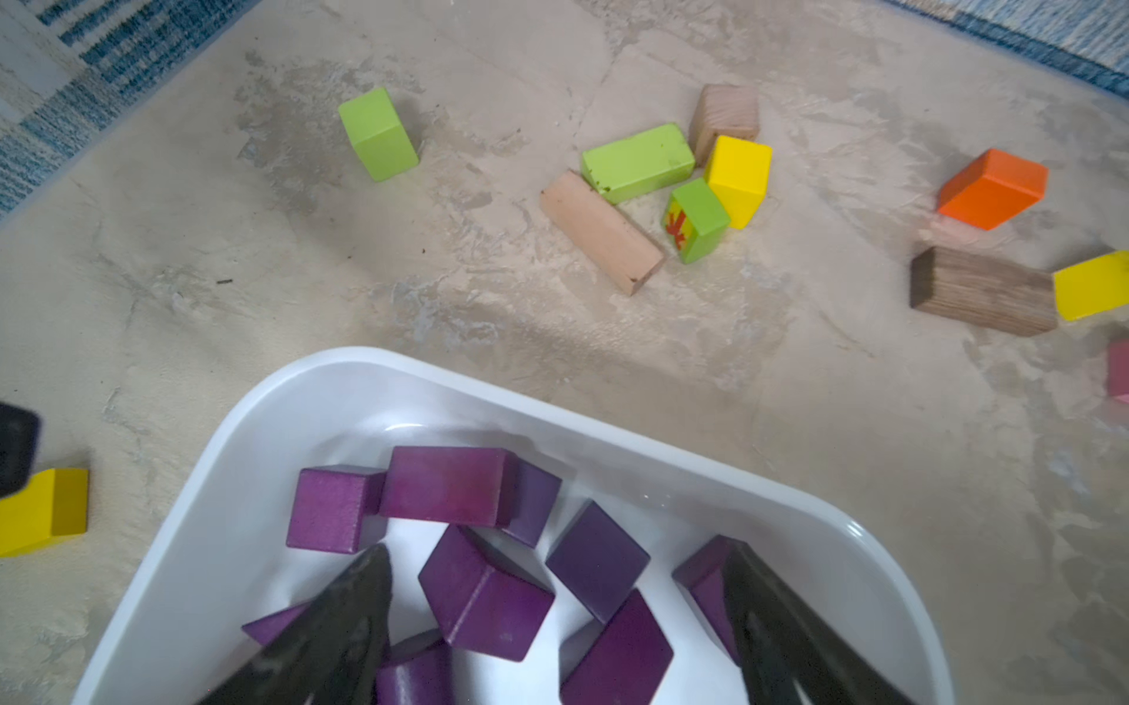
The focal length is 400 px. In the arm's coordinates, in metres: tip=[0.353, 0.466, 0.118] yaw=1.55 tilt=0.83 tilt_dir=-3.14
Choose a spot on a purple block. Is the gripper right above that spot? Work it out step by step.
Purple block: pixel (338, 490)
Where the gripper would land: (562, 551)
Offset right in the image ≈ -0.096 m
Offset up in the image ≈ 0.020 m
Image right, in the arm's axes = (cos(yaw), sin(yaw)) = (cos(1.55), sin(1.55)) = (0.021, 1.000)
Image up, in the arm's axes = (-sin(yaw), cos(yaw)) = (-1.000, 0.021)
Move = offset right × image right + offset up × image up = -0.096 × (0.021, 1.000) + 0.020 × (-1.000, 0.021) = (-0.022, -0.096) m
New position = tip + move = (0.353, 0.466) + (-0.022, -0.096) = (0.331, 0.370) m
Length of the move = √((-0.022)² + (-0.096)²) = 0.098 m
Lined up (within 0.02 m)? 0.098 ≥ 0.02, so no
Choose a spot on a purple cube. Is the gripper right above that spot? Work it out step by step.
Purple cube: pixel (488, 600)
Where the gripper would land: (562, 551)
Offset right in the image ≈ -0.030 m
Offset up in the image ≈ -0.018 m
Image right, in the arm's axes = (cos(yaw), sin(yaw)) = (cos(1.55), sin(1.55)) = (0.021, 1.000)
Image up, in the arm's axes = (-sin(yaw), cos(yaw)) = (-1.000, 0.021)
Move = offset right × image right + offset up × image up = -0.030 × (0.021, 1.000) + (-0.018) × (-1.000, 0.021) = (0.017, -0.030) m
New position = tip + move = (0.353, 0.466) + (0.017, -0.030) = (0.370, 0.436) m
Length of the move = √(0.017² + (-0.030)²) = 0.034 m
Lined up (within 0.02 m)? 0.034 ≥ 0.02, so no
